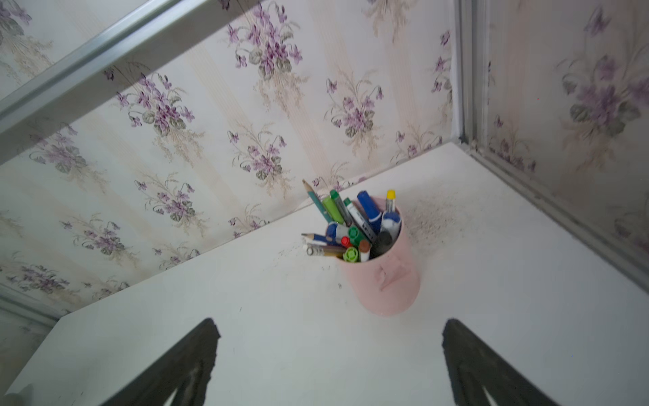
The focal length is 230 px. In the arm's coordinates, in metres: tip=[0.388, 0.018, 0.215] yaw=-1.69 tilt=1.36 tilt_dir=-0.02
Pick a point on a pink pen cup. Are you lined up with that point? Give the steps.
Pink pen cup: at (385, 281)
Going straight down, the gripper lands: below the picture
Error right in the picture ~ 0.010 m
Error up in the picture ~ 0.106 m
Picture right, in the arm's axes = (cos(yaw), sin(yaw)) = (cos(-1.69), sin(-1.69)) = (-0.119, -0.993)
Picture up, in the arm's axes = (-sin(yaw), cos(yaw)) = (0.993, -0.119)
Move = error right * picture right + error up * picture up = 0.010 * (-0.119, -0.993) + 0.106 * (0.993, -0.119) = (0.104, -0.023) m
Goal = tip + move = (0.388, 0.018) + (0.104, -0.023) = (0.492, -0.005) m
Length of the move = sqrt(0.104**2 + (-0.023)**2) = 0.107 m
Lined up (within 0.02 m)? 0.107 >= 0.02, so no
